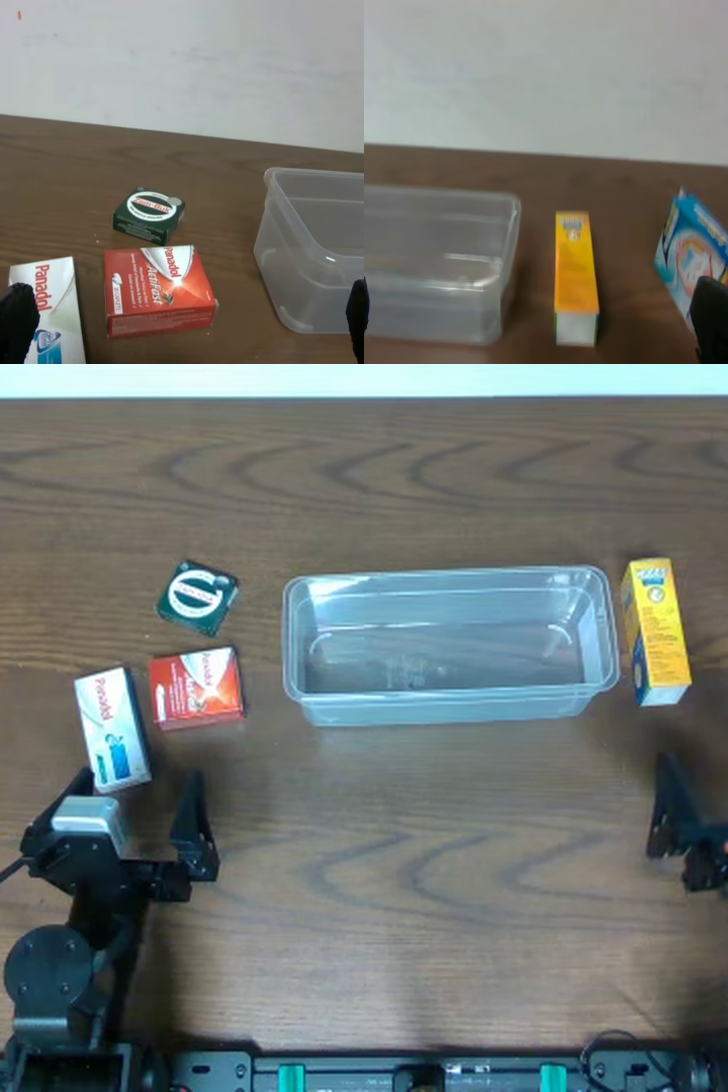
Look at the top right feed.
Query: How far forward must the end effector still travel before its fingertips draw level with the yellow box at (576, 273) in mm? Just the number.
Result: 189
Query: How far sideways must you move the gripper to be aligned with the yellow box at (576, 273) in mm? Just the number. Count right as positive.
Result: +47
